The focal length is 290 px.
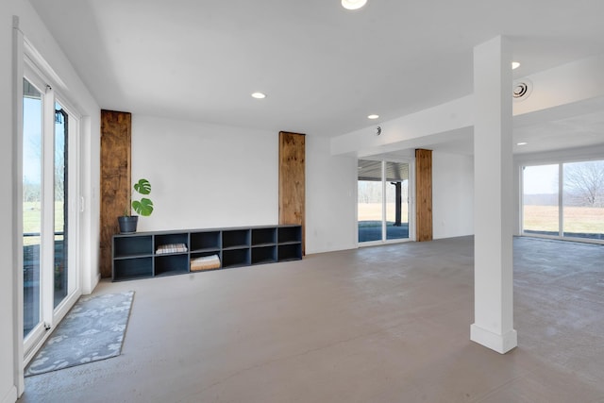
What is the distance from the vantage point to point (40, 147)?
252cm

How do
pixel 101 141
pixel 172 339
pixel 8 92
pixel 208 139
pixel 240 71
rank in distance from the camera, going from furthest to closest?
pixel 208 139
pixel 101 141
pixel 240 71
pixel 172 339
pixel 8 92

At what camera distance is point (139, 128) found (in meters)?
4.57

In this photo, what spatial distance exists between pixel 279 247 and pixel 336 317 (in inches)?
117

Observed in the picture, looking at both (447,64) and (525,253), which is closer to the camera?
(447,64)

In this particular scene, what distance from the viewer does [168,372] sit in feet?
6.36

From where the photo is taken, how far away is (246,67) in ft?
9.41

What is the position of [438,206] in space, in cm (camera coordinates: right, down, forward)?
(385, 13, 821)

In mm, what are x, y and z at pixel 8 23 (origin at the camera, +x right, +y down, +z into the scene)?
(-1651, -1005, 1637)

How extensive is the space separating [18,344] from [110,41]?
88.5 inches

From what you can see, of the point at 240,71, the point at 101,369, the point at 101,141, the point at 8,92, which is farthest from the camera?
the point at 101,141

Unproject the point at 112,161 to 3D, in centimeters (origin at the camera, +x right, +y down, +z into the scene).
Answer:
(-280, -59, 430)

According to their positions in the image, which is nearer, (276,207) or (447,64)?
(447,64)

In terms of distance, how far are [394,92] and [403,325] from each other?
8.63 feet

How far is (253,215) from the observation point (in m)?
5.51

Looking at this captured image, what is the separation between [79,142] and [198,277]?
2290 millimetres

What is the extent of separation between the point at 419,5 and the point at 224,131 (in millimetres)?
3977

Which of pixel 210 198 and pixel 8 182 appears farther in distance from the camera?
pixel 210 198

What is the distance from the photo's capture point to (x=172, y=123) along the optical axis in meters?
4.80

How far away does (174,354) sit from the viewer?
216 cm

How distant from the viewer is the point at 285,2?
6.23 feet

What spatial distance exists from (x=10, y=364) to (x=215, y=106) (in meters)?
3.36

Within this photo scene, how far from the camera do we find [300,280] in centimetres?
408
